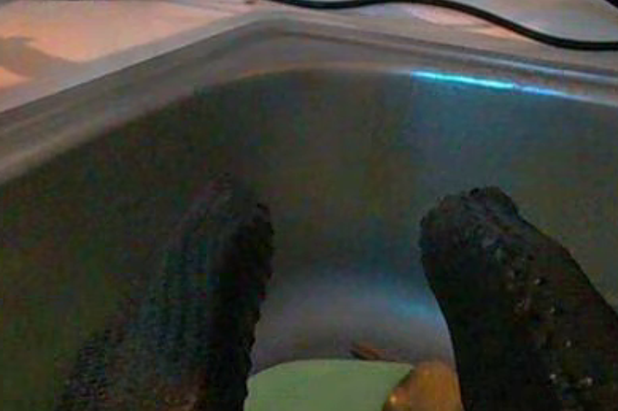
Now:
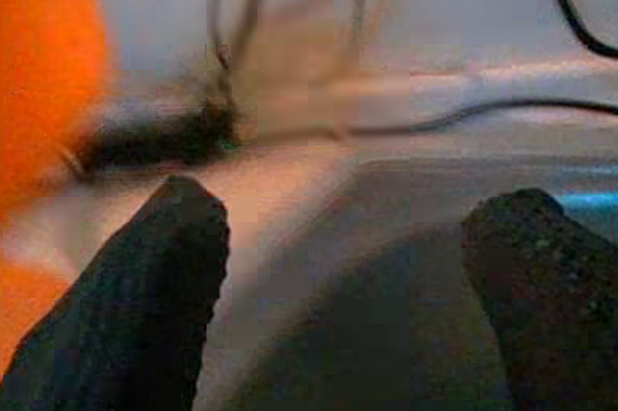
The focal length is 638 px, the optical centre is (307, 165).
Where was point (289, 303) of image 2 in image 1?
[169, 99]
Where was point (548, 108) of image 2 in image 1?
[445, 10]
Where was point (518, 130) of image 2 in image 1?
[414, 24]
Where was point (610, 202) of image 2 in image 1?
[477, 86]
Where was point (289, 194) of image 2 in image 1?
[190, 30]
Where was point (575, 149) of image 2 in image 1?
[459, 45]
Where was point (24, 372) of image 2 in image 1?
on the gripper
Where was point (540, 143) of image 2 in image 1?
[431, 35]
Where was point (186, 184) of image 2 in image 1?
on the gripper
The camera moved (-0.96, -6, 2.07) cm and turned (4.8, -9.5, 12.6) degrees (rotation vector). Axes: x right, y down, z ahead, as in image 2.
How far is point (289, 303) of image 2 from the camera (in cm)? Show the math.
Same point in image 1: (169, 99)
Lens distortion: small
Corrected for the turn = (169, 99) rotated by (-4.8, 9.5, -12.6) degrees = (271, 173)
Disparity in y = 173 − 303 = -130 px
Pixels from centre = 173 − 165 = 8 px
Depth = (focal length × move down − pixels from centre × move ahead) / disparity = (638 × (-6) − 8 × 2.07) / (-130) = (-3828 − 16.56) / (-130) = -3844.56 / (-130) = 29.6 cm
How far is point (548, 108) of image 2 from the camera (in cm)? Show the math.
Same point in image 1: (445, 10)
Lens distortion: small
Corrected for the turn = (445, 10) rotated by (-4.8, 9.5, -12.6) degrees = (523, 21)
Disparity in y = 21 − 108 = -87 px
Pixels from centre = 21 − 165 = -144 px
Depth = (focal length × move down − pixels from centre × move ahead) / disparity = (638 × (-6) − (-144) × 2.07) / (-87) = (-3828 − (-298.08)) / (-87) = -3529.92 / (-87) = 40.6 cm
